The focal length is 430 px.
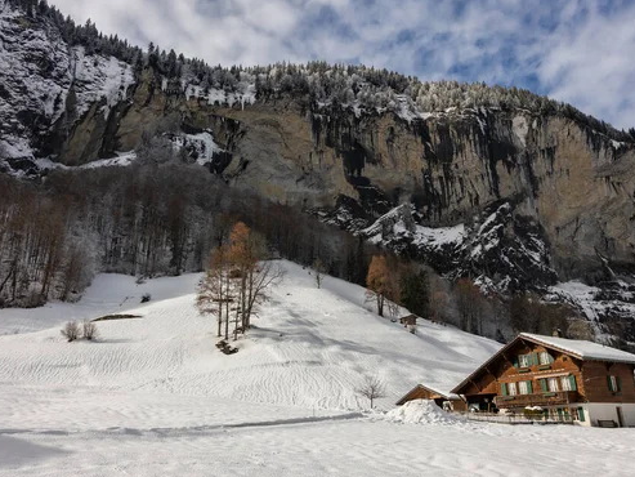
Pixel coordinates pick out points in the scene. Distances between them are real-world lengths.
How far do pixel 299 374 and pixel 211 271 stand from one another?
15684mm

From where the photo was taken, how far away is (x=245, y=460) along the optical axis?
8.01 m

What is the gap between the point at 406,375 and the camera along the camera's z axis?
111 feet

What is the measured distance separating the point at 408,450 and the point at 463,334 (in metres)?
49.5

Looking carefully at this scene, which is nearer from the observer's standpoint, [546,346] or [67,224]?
[546,346]

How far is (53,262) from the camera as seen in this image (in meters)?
54.1

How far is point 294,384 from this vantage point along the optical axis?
97.0 feet

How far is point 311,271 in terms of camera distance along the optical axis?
72394 millimetres

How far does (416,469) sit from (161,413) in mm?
11123

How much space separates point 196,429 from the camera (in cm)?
1267

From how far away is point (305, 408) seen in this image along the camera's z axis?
2331 centimetres

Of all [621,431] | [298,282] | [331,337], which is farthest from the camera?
[298,282]

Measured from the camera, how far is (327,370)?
3245 cm

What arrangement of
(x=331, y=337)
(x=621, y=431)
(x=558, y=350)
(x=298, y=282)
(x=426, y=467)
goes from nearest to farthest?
(x=426, y=467) → (x=621, y=431) → (x=558, y=350) → (x=331, y=337) → (x=298, y=282)

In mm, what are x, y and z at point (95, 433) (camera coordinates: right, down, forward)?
(-5400, 4770, 10740)

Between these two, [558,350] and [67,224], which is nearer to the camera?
[558,350]

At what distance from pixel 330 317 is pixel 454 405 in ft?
63.2

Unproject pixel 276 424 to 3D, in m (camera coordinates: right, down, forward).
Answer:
(-1.50, 6.82, 15.93)

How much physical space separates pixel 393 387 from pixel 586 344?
1295 centimetres

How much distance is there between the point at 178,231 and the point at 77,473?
250 feet

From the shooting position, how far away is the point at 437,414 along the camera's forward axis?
20.1 m

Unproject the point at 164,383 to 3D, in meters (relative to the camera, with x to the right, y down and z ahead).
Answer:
(-10.28, 9.75, 29.42)

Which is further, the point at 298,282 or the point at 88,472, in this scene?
the point at 298,282
